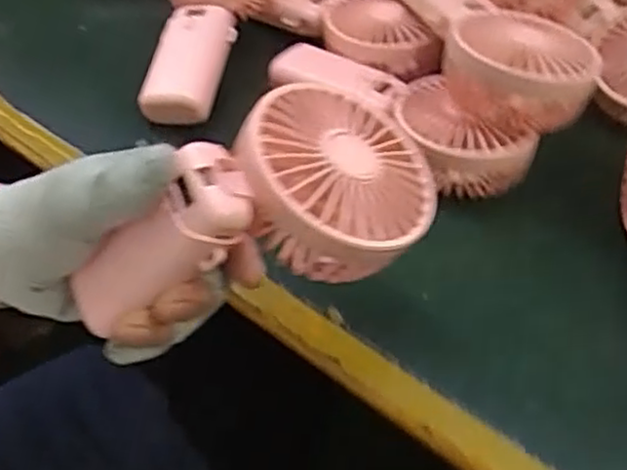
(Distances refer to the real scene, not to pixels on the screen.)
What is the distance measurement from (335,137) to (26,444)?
0.972 ft

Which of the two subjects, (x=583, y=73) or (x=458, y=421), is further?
(x=583, y=73)

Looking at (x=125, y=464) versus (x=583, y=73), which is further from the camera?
(x=125, y=464)

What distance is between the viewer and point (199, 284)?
0.997 feet

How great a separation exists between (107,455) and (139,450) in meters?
0.020

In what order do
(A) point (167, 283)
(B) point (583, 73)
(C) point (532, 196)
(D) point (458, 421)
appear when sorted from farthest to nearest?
(C) point (532, 196) > (B) point (583, 73) > (D) point (458, 421) > (A) point (167, 283)

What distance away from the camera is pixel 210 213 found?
281 millimetres

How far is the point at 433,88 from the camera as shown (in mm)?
461

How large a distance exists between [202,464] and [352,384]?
0.592 ft

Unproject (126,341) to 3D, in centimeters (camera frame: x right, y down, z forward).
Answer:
(-8.0, 4.6, 31.5)

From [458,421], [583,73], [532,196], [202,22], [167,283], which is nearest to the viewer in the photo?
[167,283]

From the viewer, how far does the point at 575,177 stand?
46.0cm

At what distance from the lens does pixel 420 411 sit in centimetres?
35.0

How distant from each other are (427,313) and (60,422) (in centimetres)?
25.4

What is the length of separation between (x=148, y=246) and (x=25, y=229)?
5.4 centimetres

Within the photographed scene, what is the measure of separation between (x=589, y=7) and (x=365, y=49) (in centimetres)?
16.6

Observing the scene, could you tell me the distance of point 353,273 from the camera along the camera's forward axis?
12.35 inches

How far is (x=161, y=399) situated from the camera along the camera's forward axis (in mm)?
502

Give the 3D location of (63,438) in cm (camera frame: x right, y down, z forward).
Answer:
(-16.0, 13.0, 47.3)

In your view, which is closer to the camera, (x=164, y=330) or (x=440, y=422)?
(x=164, y=330)

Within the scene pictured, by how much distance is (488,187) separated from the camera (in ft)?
1.459

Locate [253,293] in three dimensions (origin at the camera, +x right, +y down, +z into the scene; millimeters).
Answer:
(-33, 32, 395)

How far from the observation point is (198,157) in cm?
29.1
